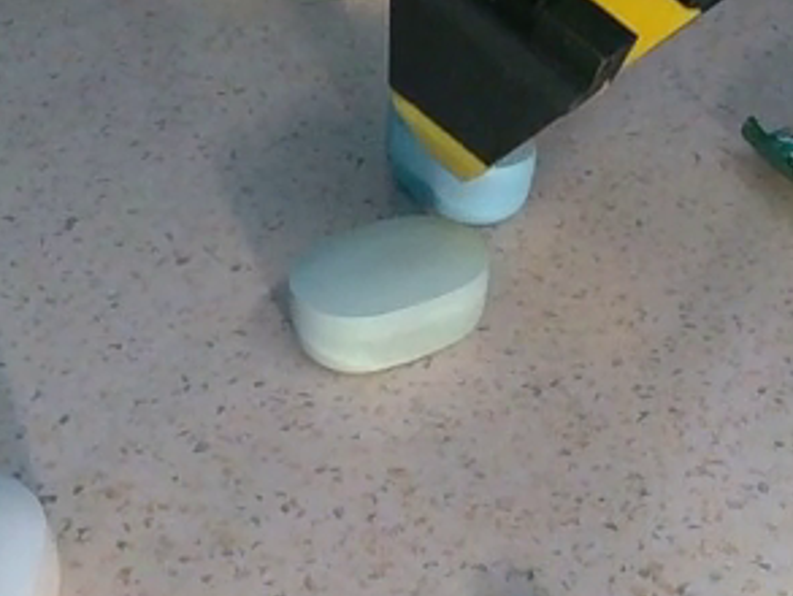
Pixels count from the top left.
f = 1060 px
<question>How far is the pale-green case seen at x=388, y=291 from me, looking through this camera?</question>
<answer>28.9 cm.</answer>
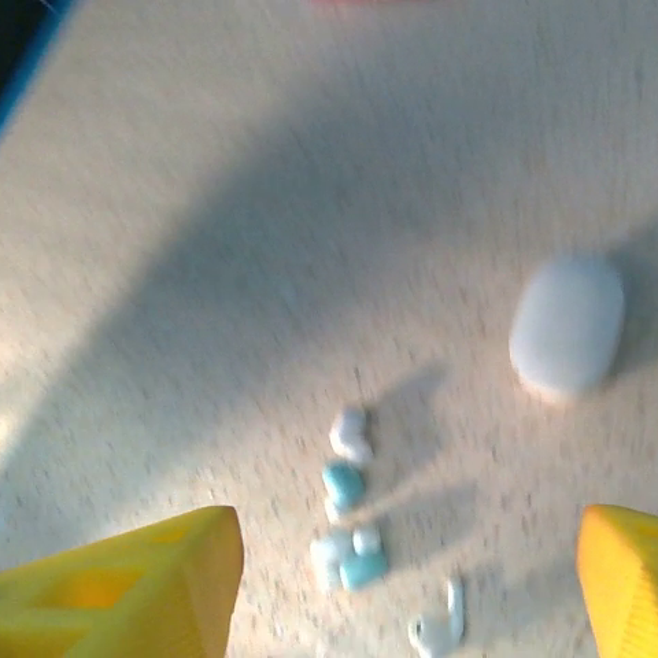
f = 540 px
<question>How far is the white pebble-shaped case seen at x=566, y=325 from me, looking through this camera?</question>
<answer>21.0 cm.</answer>
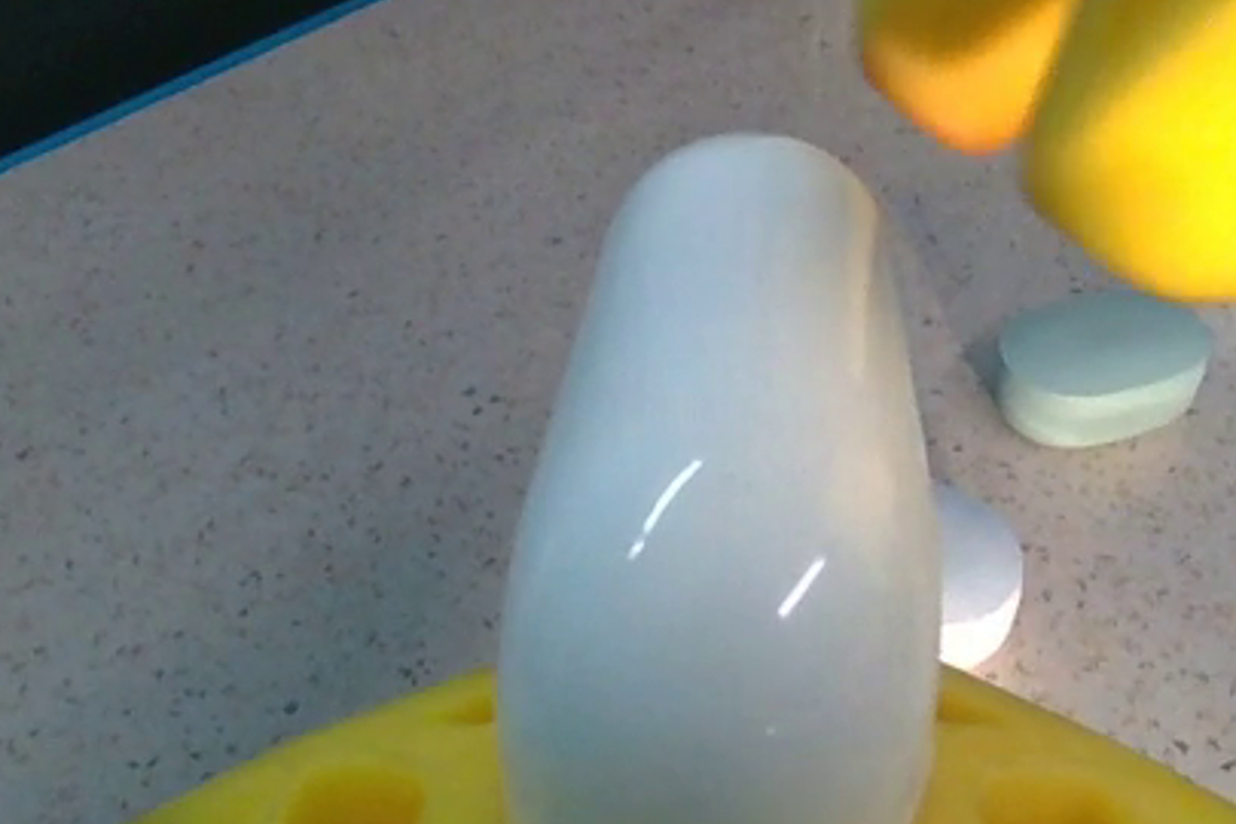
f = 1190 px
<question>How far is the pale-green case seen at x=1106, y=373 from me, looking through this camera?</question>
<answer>32.0 cm.</answer>
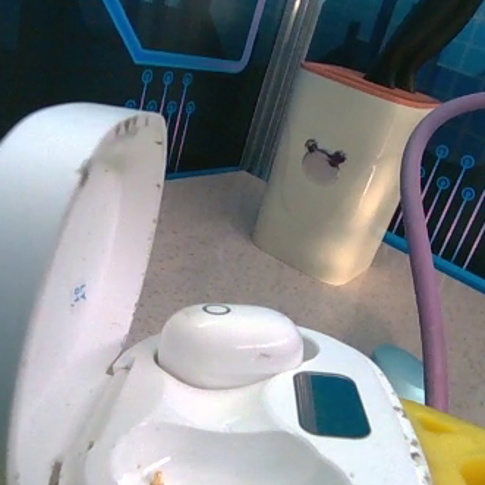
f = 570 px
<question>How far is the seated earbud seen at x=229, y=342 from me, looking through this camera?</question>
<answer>7.5 cm.</answer>
